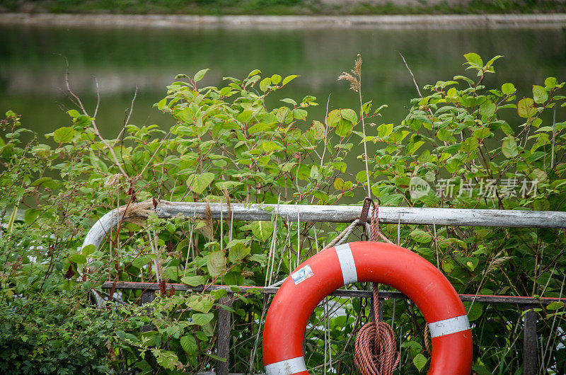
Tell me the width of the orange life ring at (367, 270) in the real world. ~0.65 m
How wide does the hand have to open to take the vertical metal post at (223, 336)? ~0.04 m
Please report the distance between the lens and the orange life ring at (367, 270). ~2.54 m
